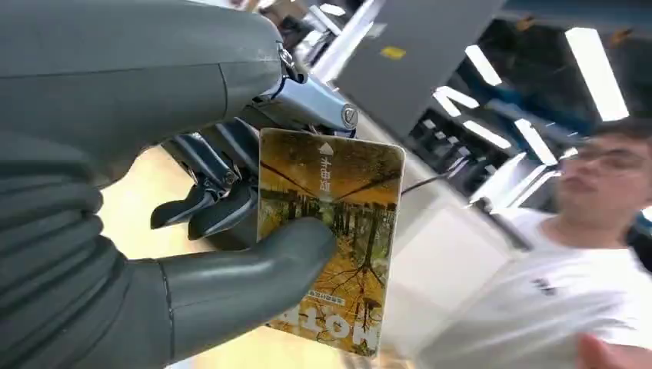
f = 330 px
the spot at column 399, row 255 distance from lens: 41 centimeters
